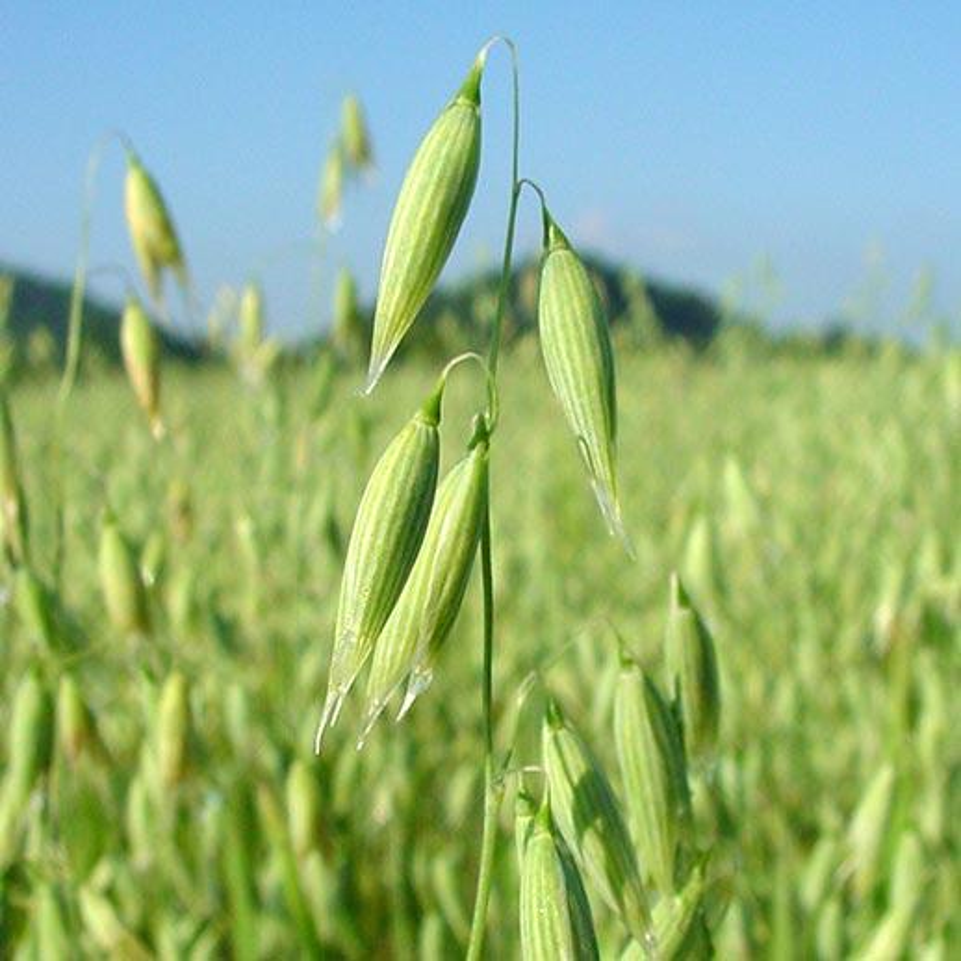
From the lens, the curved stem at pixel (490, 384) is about 0.157 metres away.
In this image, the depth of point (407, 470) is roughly 0.161 metres.
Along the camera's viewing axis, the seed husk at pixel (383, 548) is 0.160 metres out.
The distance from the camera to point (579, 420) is 0.165 metres.
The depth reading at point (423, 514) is 0.162 metres.
